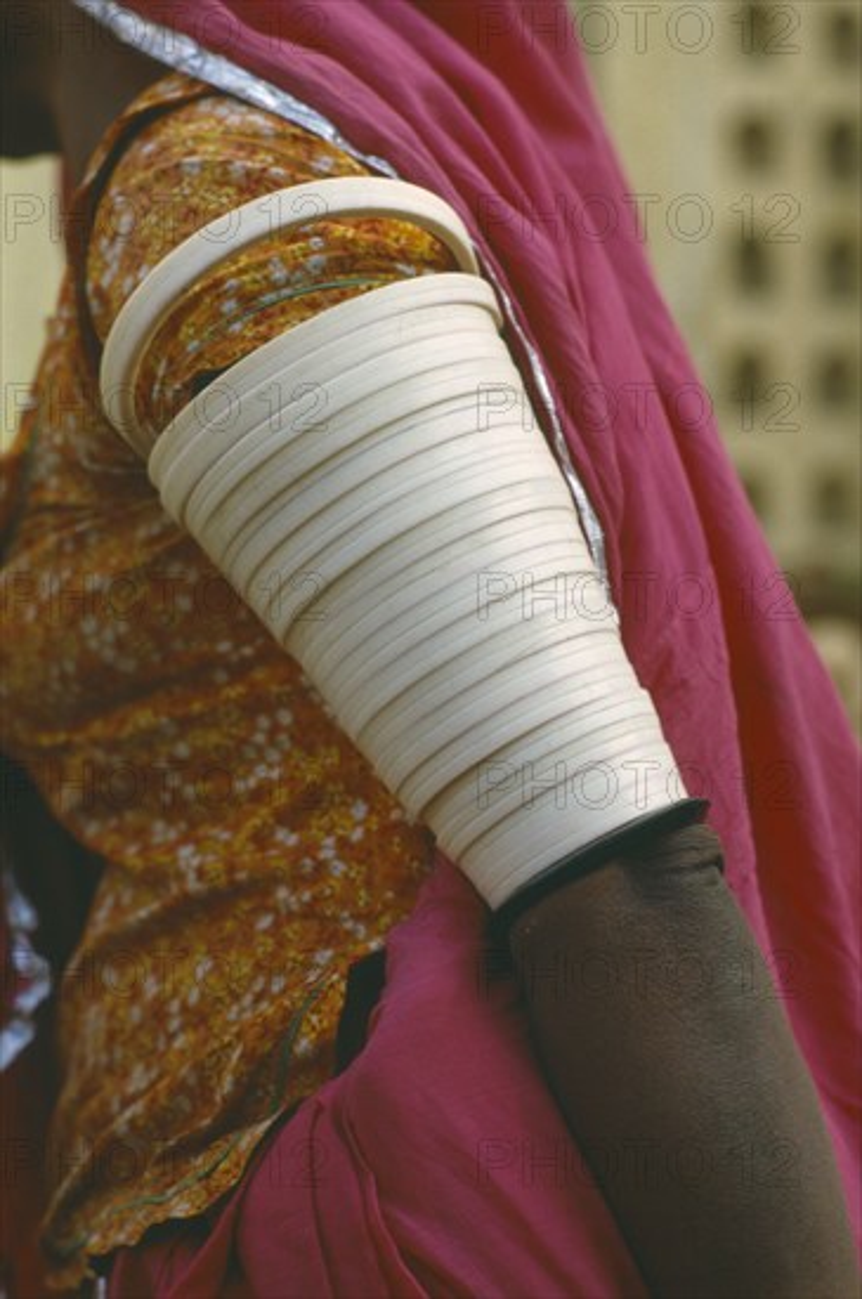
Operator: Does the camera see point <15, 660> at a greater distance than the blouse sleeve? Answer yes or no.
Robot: yes
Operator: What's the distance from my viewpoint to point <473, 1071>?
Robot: 1006 mm
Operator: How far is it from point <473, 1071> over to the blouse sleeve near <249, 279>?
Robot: 271 mm
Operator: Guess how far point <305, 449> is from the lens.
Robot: 980 mm
